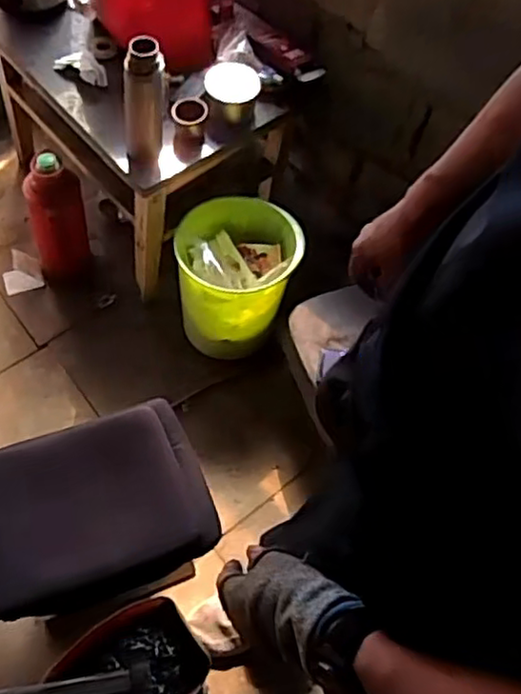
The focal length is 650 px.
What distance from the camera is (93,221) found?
160.7 cm

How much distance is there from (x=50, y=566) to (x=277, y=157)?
1.02 meters

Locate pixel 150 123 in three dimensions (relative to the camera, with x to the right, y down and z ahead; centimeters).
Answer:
(-19.7, -38.3, 111.1)

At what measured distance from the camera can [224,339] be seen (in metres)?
1.38

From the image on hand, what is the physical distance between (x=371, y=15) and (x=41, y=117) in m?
0.72

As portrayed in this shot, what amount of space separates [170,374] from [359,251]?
829 millimetres

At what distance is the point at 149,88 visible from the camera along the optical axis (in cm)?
105.1

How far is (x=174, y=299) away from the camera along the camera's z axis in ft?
4.99

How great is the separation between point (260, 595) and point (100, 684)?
1.128ft

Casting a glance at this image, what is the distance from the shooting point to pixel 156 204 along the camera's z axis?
1255 mm

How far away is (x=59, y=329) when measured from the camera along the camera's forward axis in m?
1.48

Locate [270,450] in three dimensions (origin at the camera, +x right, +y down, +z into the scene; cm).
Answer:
(1.0, 21.9, 138.3)

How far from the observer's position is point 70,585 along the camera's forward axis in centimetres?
89.0

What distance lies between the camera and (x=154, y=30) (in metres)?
1.27

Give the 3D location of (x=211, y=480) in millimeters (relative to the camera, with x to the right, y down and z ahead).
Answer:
(-110, 279, 1353)

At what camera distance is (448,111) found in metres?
1.20
